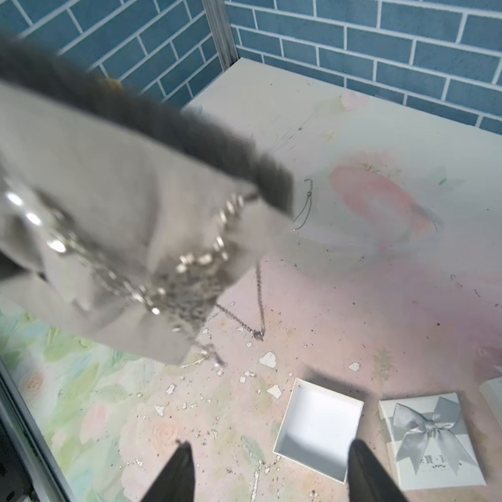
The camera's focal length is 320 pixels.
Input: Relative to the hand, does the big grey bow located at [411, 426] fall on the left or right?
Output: The answer is right.
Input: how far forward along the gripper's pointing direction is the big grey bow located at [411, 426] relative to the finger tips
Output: Something like 150 mm.
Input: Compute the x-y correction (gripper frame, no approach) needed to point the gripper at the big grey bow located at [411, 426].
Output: The gripper should go 140 mm to the right and 171 mm down.
